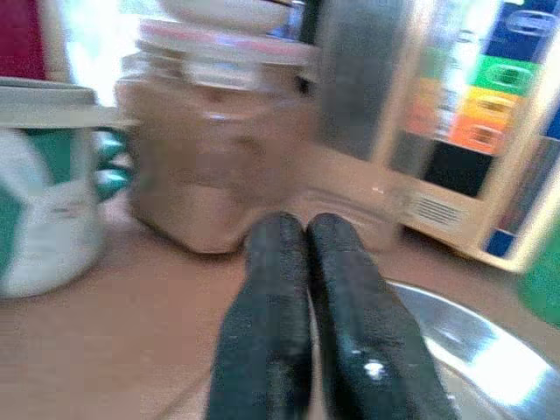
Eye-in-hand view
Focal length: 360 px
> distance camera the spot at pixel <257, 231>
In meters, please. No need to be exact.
0.09 m
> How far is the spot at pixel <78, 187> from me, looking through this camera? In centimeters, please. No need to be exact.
19 cm
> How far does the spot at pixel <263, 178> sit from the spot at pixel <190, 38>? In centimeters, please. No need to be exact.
9 cm
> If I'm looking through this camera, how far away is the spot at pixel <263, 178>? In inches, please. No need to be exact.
9 in
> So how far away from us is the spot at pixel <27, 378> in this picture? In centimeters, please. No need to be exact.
16 cm
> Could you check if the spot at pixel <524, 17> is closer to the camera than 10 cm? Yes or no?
no
